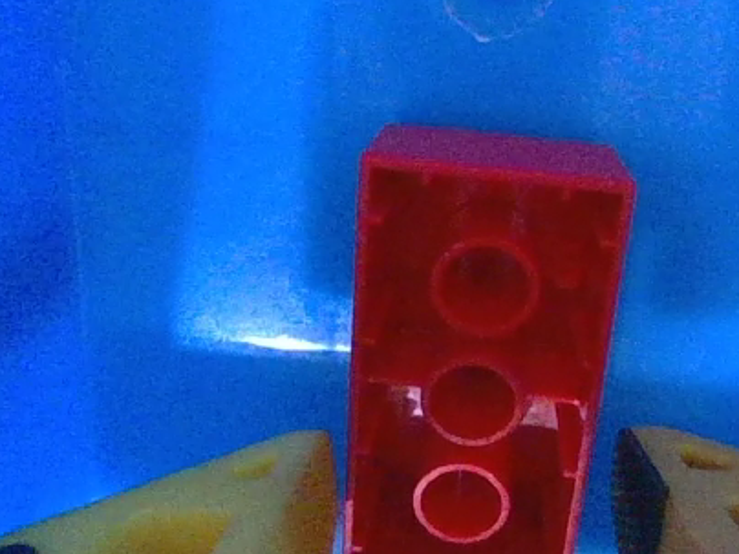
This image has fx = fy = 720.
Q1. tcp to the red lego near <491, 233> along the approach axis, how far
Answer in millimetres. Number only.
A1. 6

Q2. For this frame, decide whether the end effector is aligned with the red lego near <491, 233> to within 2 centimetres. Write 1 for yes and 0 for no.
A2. 0

